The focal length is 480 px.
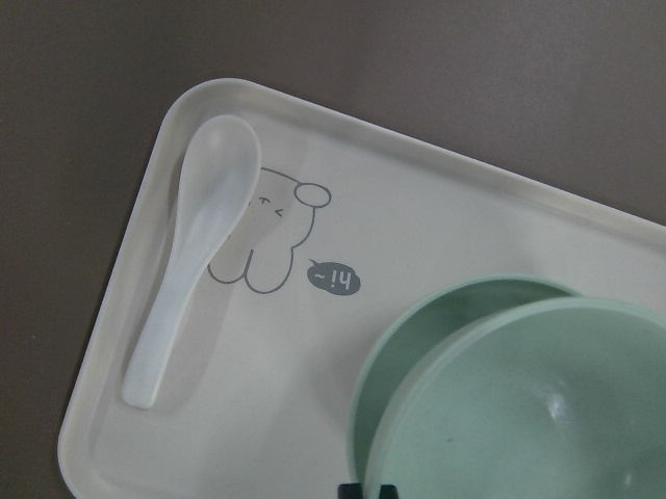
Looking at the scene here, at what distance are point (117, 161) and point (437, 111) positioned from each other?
0.168 metres

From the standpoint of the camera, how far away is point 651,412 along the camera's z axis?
184mm

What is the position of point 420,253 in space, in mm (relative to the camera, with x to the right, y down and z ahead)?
(47, 1, 256)

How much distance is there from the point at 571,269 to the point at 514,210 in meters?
0.046

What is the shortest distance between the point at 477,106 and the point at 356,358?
0.149 metres

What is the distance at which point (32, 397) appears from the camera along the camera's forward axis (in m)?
0.238

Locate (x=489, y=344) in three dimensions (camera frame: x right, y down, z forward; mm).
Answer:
(60, 36, 185)

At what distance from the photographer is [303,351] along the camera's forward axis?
25.0cm

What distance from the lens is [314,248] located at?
25.0cm

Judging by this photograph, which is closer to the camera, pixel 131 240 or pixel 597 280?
pixel 131 240

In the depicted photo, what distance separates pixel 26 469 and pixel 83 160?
15.6cm

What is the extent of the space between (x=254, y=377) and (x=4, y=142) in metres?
0.170

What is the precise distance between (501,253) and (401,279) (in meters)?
0.056

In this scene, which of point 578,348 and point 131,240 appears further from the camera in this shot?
point 131,240

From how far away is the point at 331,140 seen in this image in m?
0.250

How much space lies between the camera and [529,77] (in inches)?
10.36

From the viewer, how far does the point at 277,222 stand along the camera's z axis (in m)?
0.248

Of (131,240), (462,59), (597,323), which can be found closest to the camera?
(597,323)

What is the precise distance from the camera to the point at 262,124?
246 millimetres

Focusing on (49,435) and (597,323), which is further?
(49,435)

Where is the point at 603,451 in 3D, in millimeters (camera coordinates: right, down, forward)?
(108, 80, 193)

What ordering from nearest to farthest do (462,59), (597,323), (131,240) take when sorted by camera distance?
(597,323)
(131,240)
(462,59)

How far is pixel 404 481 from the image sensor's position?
0.595ft
